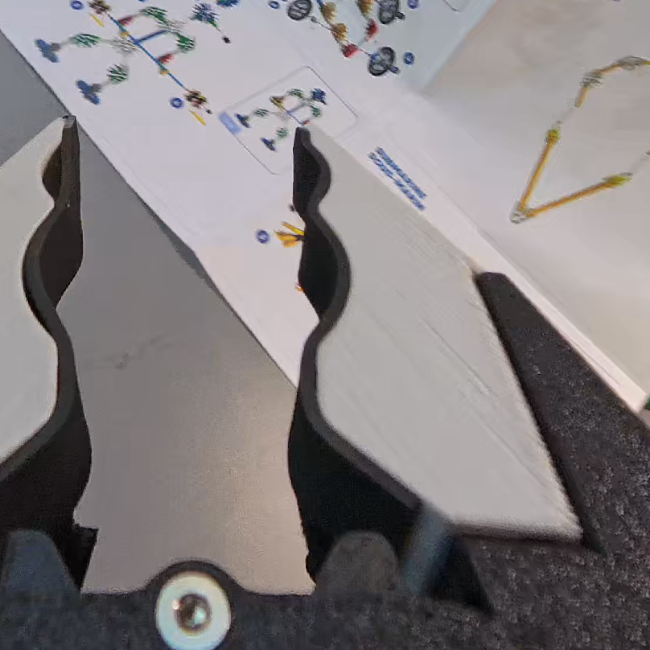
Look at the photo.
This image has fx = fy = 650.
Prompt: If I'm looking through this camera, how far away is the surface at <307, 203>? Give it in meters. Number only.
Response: 0.130

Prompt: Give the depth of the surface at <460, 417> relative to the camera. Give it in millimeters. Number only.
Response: 81

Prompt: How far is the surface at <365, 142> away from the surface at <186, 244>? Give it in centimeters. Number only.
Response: 12.7

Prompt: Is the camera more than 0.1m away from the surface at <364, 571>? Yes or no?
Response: No.

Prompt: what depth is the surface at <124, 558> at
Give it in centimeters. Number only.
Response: 23.2

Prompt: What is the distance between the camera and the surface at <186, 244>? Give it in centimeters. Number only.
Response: 28.2

